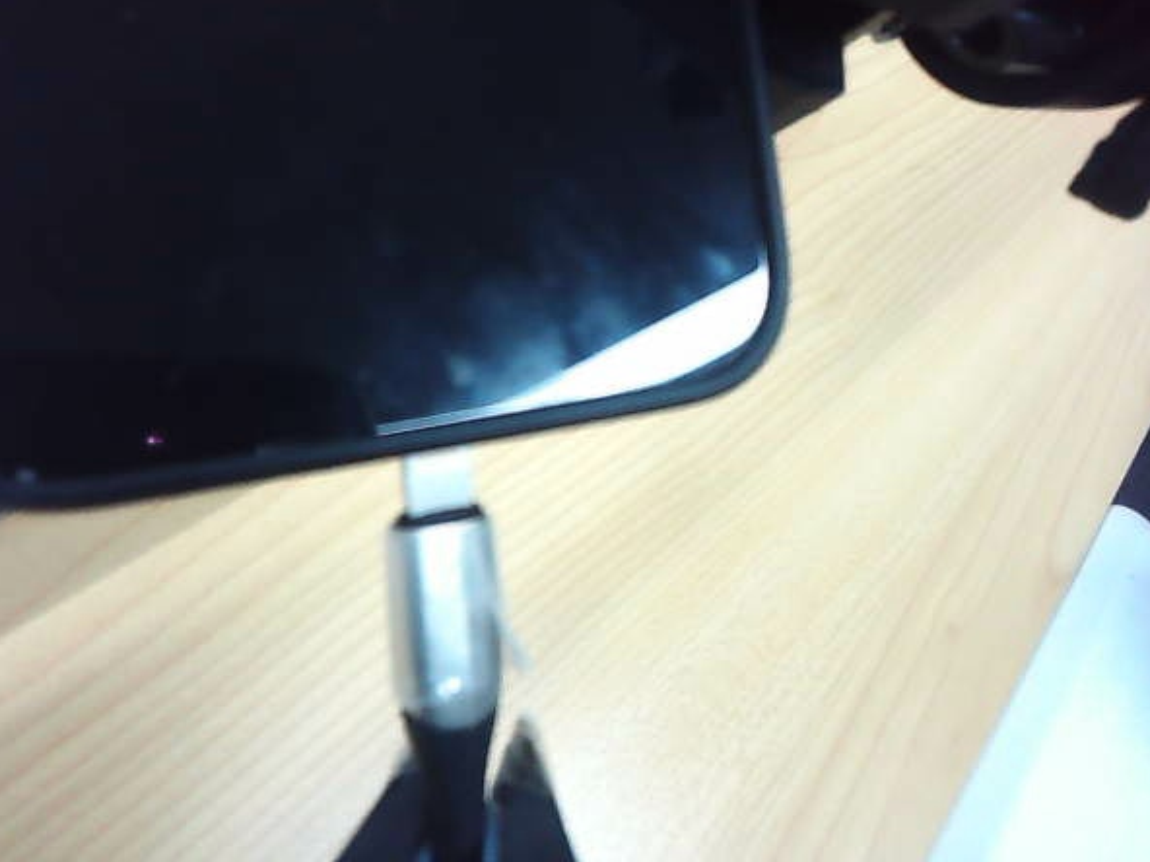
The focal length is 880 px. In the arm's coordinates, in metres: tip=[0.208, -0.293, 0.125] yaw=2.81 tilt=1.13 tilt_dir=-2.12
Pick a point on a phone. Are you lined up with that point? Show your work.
Phone: at (286, 200)
Spot straight below the gripper: (287, 841)
Offset right in the picture ≈ -0.034 m
Offset up in the picture ≈ 0.034 m
Picture right, in the arm's axes = (cos(yaw), sin(yaw)) = (cos(2.81), sin(2.81)) = (-0.946, 0.326)
Picture up, in the arm's axes = (-sin(yaw), cos(yaw)) = (-0.326, -0.946)
Move = offset right × picture right + offset up × picture up = -0.034 × (-0.946, 0.326) + 0.034 × (-0.326, -0.946) = (0.021, -0.043) m
Target = tip + move = (0.208, -0.293) + (0.021, -0.043) = (0.229, -0.336) m
Distance to move = √(0.021² + (-0.043)²) = 0.048 m
Lined up (within 0.02 m)? 0.048 ≥ 0.02, so no
